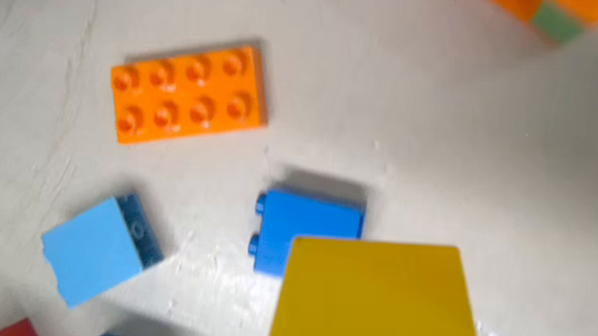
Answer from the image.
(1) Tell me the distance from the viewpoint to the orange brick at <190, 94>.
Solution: From where the picture was taken, the orange brick at <190, 94> is about 22 centimetres away.
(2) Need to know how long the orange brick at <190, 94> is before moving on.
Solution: The true length of the orange brick at <190, 94>, not its pixel size, is 6 centimetres.
